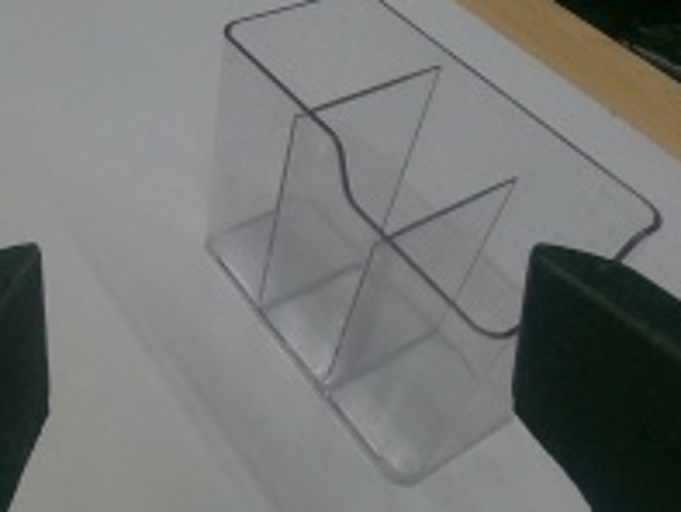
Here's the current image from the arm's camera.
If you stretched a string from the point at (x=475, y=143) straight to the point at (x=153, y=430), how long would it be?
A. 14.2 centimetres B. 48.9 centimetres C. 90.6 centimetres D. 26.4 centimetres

A

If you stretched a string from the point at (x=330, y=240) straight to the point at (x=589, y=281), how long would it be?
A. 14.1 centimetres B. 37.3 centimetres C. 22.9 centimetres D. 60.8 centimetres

A

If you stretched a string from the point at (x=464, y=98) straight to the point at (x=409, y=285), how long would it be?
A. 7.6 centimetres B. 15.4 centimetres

A

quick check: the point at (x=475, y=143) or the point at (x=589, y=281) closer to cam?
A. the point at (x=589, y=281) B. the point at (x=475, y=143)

A

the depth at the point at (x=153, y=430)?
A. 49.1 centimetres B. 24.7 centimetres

B

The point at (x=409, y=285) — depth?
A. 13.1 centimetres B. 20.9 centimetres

B

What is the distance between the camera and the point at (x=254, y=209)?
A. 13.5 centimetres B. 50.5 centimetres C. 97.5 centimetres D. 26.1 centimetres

D

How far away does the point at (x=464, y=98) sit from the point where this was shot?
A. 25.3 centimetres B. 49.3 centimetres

A

